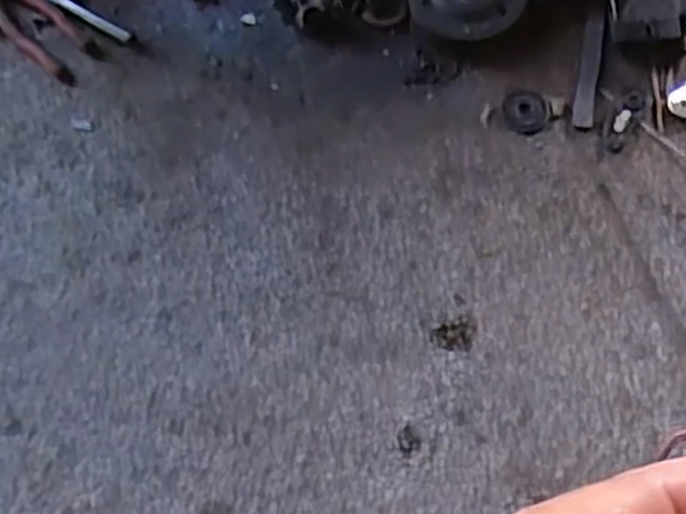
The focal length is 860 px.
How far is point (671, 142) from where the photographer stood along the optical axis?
68.8 cm

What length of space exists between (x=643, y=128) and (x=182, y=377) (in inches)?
16.64

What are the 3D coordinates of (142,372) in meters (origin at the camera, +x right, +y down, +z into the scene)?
(-0.151, 0.088, 0.678)

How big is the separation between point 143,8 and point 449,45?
29.4 cm

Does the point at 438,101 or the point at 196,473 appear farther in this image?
the point at 438,101

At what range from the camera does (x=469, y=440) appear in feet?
2.029

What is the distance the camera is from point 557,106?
71.4 centimetres

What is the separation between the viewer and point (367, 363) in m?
0.652

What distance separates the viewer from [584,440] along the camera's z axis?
608 millimetres

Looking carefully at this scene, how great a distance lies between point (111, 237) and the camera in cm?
73.1

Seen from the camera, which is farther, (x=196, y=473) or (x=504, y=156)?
(x=504, y=156)

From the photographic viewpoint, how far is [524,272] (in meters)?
0.662

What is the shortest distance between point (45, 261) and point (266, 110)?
220 millimetres

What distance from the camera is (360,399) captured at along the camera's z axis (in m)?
0.642

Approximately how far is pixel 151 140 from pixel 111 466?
10.91 inches

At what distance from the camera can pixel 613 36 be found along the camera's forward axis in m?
0.717

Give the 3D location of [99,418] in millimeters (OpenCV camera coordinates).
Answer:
(-180, 121, 669)

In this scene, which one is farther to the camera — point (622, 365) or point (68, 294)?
point (68, 294)

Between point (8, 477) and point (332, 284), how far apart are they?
10.79 inches

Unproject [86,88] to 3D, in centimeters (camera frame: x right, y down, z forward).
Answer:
(-22.8, -15.1, 79.8)

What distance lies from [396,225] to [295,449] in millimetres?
192
